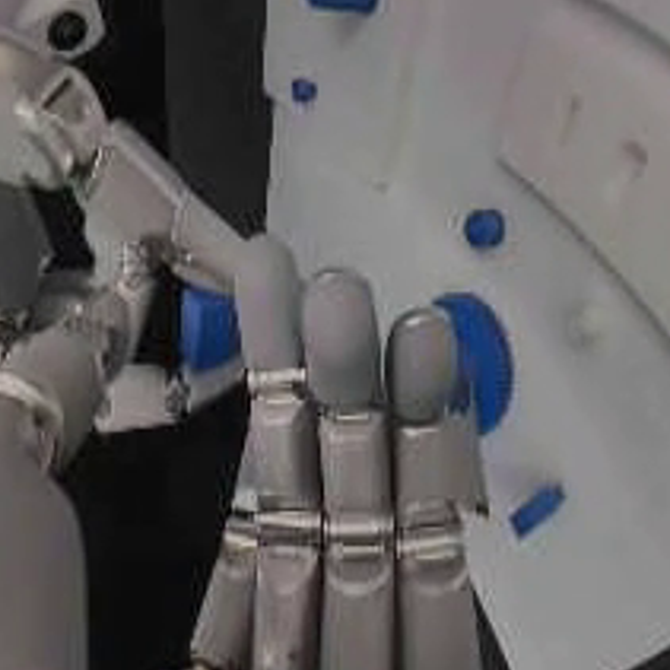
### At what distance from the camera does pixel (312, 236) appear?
35.6 centimeters

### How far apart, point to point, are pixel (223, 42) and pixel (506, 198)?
34.8 centimeters

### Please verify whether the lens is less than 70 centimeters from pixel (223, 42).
yes

